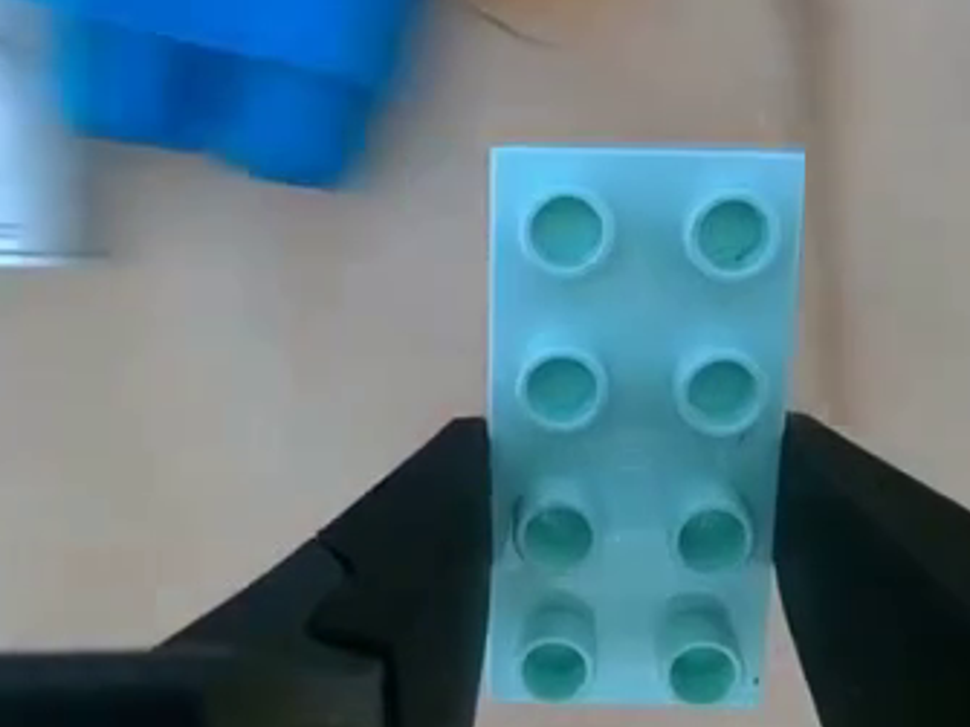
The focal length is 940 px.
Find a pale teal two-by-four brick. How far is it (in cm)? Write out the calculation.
Location: (647, 236)
Edges: (633, 701), (648, 148)
Span in pixels = √((648 - 633)² + (701 - 148)²) = 553 px
Real span ≈ 6.0 cm
Distance from the camera = focal length · real span / span in pixels = 940 · 6.0 / 553 = 10.2 cm
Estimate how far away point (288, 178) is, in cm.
17.2
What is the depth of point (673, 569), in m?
0.100
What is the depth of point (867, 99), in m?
0.179
